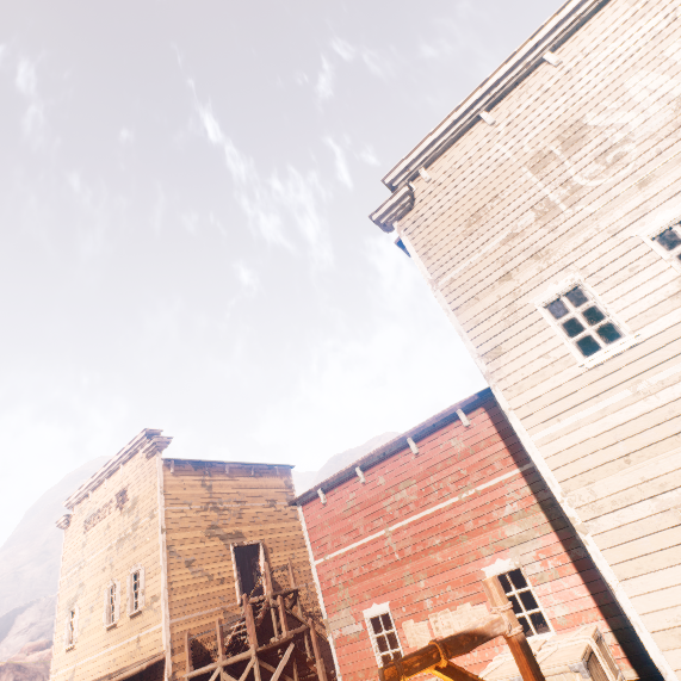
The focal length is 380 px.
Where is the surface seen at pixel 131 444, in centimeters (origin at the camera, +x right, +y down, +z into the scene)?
(-1006, 500, 1825)

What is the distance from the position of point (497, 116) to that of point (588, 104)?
1.99 meters

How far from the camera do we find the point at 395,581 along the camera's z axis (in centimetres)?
1080

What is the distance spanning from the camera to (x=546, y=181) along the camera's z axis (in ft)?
27.0

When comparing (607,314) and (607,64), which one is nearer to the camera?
(607,314)

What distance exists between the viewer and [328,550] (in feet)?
40.8

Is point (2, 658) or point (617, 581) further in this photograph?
point (2, 658)

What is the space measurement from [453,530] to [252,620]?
23.5ft

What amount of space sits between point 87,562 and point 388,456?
16.8 meters

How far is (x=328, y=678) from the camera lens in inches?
510

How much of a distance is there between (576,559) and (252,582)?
19307 mm

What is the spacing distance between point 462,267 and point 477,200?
172cm

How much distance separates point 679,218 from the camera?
659 cm

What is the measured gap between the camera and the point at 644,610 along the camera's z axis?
18.1ft

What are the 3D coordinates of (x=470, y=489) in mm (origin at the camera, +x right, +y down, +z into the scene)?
(3476, 3997, 10215)

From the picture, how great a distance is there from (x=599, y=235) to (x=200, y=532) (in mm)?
17576

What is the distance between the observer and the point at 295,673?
39.5 feet

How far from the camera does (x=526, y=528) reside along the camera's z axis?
917 centimetres

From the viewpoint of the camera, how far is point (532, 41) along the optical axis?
358 inches

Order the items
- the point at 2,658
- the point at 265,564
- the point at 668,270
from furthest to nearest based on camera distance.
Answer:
1. the point at 2,658
2. the point at 265,564
3. the point at 668,270

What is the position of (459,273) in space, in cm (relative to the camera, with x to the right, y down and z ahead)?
(277, -155, 893)

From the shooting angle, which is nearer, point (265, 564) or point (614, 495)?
point (614, 495)

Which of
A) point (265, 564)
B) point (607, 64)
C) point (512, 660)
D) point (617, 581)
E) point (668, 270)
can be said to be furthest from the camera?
point (265, 564)
